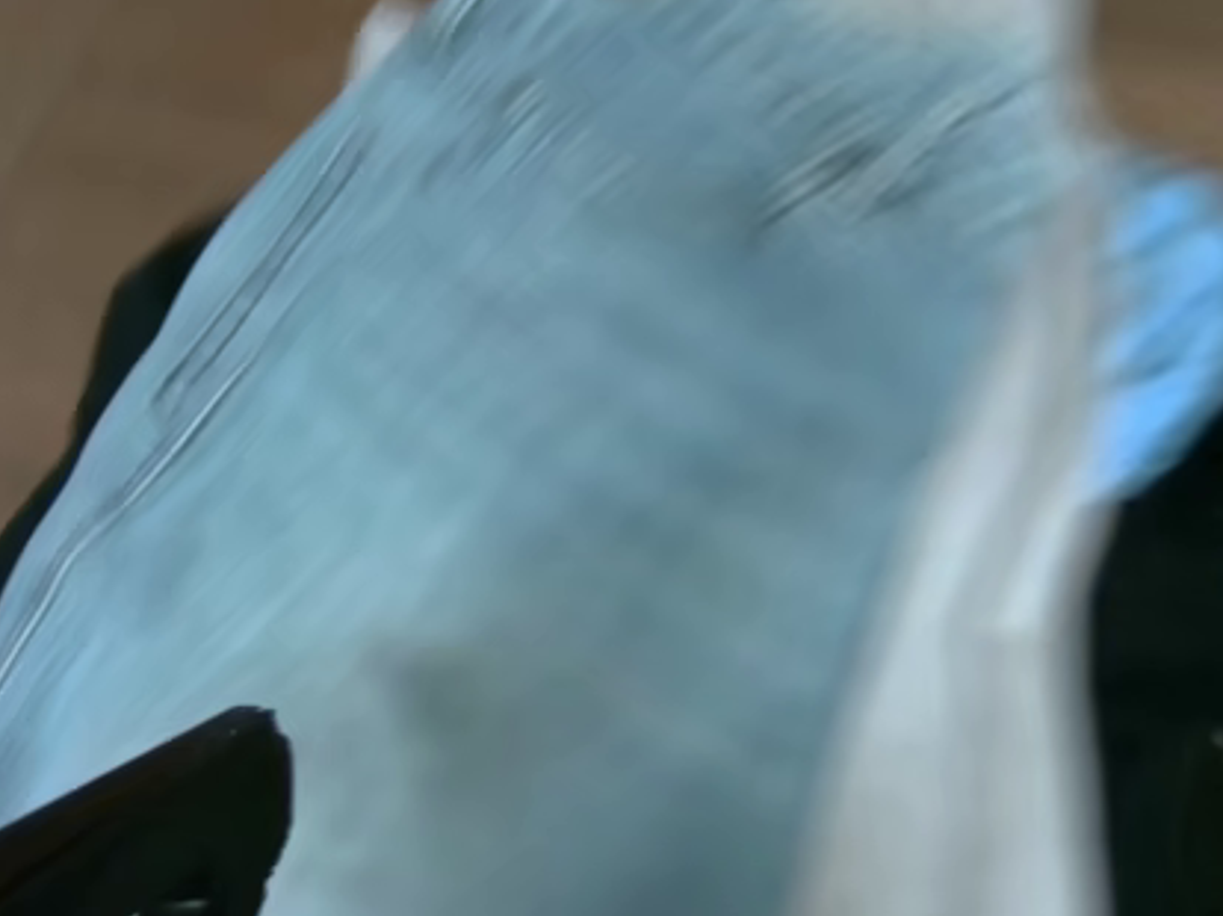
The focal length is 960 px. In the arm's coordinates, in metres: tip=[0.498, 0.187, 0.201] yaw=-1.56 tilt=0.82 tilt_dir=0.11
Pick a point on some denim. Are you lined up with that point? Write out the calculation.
Denim: pixel (480, 509)
Spot straight below the gripper: (798, 778)
Gap right in the image ≈ -0.085 m
Gap up in the image ≈ 0.068 m
Image right, in the arm's axes = (cos(yaw), sin(yaw)) = (cos(-1.56), sin(-1.56)) = (0.011, -1.000)
Image up, in the arm's axes = (-sin(yaw), cos(yaw)) = (1.000, 0.011)
Move = gap right · image right + gap up · image up = -0.085 · (0.011, -1.000) + 0.068 · (1.000, 0.011) = (0.067, 0.086) m
New position = tip + move = (0.498, 0.187) + (0.067, 0.086) = (0.565, 0.273) m
Length of the move = √(0.067² + 0.086²) = 0.109 m
Lined up (within 0.02 m)? 0.109 ≥ 0.02, so no
